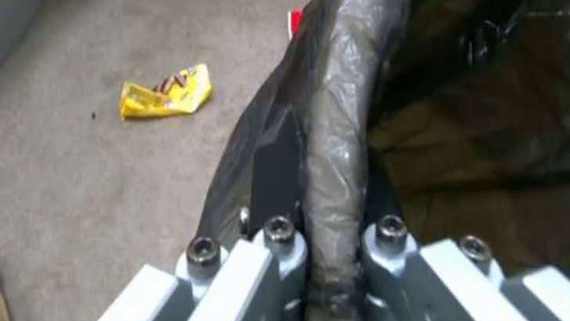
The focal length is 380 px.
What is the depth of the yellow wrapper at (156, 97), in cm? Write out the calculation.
Real span: about 18.5 cm
Edge pixels: (119, 107), (211, 84)
Apparent span = sqrt((211 - 119)^2 + (107 - 84)^2) = 95 px
Depth = focal length * real span / apparent span = 380 * 18.5 / 95 = 74.0 cm
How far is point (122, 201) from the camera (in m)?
0.635
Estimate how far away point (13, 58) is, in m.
0.811
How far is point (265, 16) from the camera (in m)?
1.052
